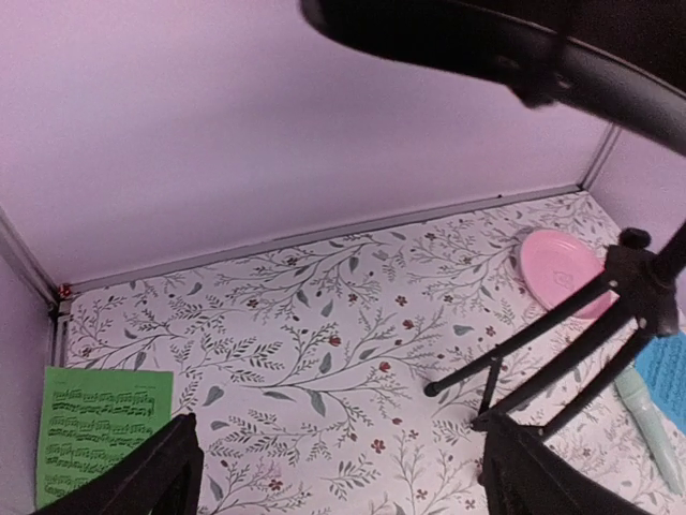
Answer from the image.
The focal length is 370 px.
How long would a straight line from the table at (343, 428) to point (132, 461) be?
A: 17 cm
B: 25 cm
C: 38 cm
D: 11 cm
C
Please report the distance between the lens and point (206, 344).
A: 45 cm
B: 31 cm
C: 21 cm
A
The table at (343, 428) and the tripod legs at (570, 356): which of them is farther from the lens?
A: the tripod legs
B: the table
B
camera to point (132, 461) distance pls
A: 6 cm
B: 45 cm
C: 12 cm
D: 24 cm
A
